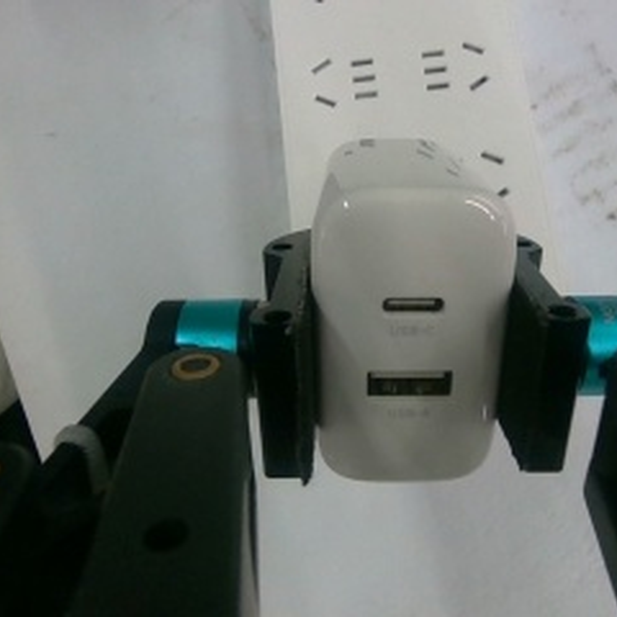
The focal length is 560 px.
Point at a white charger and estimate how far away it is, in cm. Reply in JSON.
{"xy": [415, 230], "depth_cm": 8.4}
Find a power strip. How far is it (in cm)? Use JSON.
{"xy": [394, 68], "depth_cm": 19.5}
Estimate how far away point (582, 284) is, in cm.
21.0
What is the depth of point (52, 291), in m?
0.22
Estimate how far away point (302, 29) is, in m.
0.20
